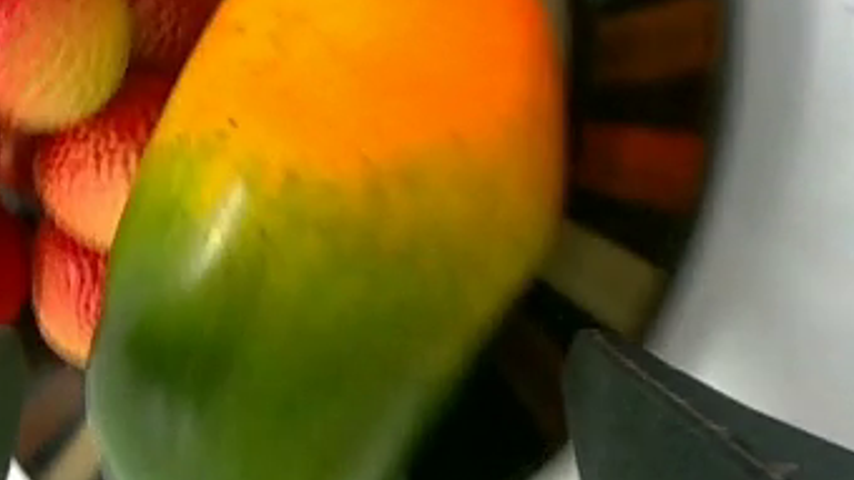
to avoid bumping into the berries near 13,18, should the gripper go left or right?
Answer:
right
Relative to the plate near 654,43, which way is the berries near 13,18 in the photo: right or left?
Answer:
left
